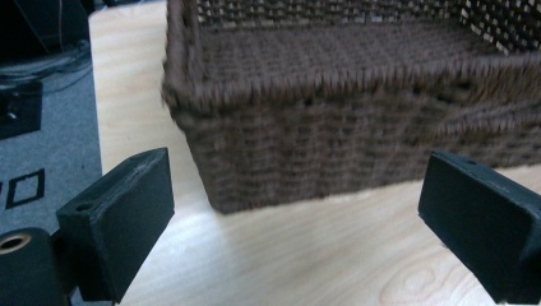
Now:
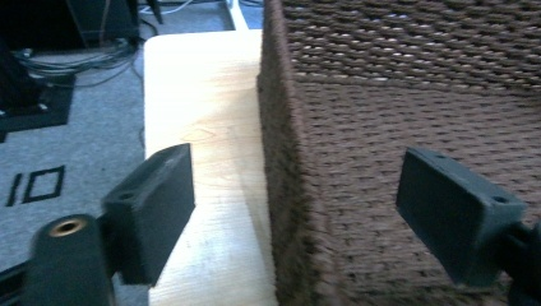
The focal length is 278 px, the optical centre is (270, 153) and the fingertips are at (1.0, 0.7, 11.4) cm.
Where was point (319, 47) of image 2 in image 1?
out of view
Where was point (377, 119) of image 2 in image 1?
[300, 52]
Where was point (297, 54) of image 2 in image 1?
[223, 4]
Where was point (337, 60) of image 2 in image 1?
[259, 6]
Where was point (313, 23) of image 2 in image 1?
out of view
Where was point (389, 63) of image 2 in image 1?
[307, 3]
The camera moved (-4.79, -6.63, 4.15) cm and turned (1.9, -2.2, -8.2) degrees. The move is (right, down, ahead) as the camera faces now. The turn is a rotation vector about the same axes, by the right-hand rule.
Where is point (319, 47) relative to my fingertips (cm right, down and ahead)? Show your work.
Match in image 1: out of view, so can't triangulate
Depth by eye ~ 29.0 cm
Right of the camera = (x - centre x) * depth / focal length = (319 - 270) * 29.0 / 278 = 5.1 cm
Down from the camera = (y - centre y) * depth / focal length = (47 - 153) * 29.0 / 278 = -11.1 cm
Offset = (right, down, depth) - fingertips = (5.1, -11.1, 29.0) - (1.0, 0.7, 11.4) = (4.1, -11.8, 17.6) cm
If I closed now, would that point be between the fingertips? no
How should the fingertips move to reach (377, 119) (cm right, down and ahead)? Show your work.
Match in image 1: (300, 52)
Lens distortion: small
Without the rotation = (300, 52) rotated by (-1.9, 2.2, 8.2) degrees = (324, 68)
Parallax in x = 324 - 377 = -53 px
Pixels from centre = 324 - 270 = 54 px
Depth = (focal length * move right - pixels from centre * move ahead) / parallax = (278 * (-4.79) - 54 * 4.15) / (-53) = (-1331.62 - 224.1) / (-53) = -1555.72 / (-53) = 29.4 cm
Right of the camera = (x - centre x) * depth / focal length = (377 - 270) * 29.4 / 278 = 11.3 cm
Down from the camera = (y - centre y) * depth / focal length = (119 - 153) * 29.4 / 278 = -3.6 cm
Offset = (right, down, depth) - fingertips = (11.3, -3.6, 29.4) - (1.0, 0.7, 11.4) = (10.3, -4.3, 18.0) cm
If I closed now, would that point be between the fingertips? no
